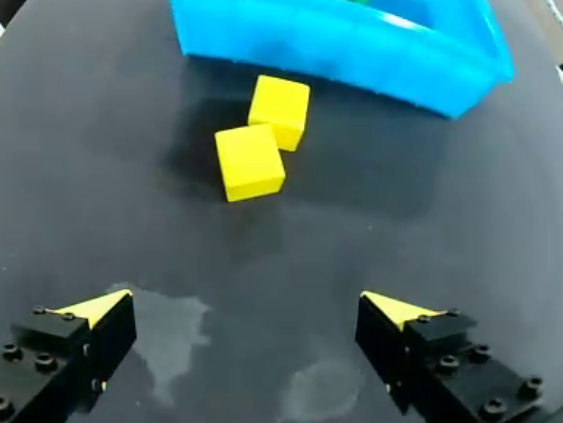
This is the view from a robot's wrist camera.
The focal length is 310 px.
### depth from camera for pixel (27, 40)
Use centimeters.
17.9 centimeters

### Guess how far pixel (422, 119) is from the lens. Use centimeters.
21.2 centimeters

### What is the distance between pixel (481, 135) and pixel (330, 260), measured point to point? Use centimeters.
17.6 centimeters

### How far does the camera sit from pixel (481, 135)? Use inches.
8.7 inches

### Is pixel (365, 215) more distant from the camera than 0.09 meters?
yes

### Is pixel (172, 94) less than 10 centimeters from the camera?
no

